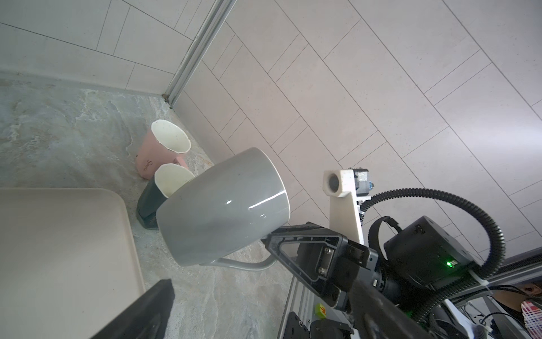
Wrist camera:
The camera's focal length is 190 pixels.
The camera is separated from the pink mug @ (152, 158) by 14.8in.
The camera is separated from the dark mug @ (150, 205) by 12.6in.
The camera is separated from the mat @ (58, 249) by 10.3in.
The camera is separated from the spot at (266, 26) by 21.7in.
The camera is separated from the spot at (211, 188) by 5.9in.
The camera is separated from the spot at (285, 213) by 6.4in.
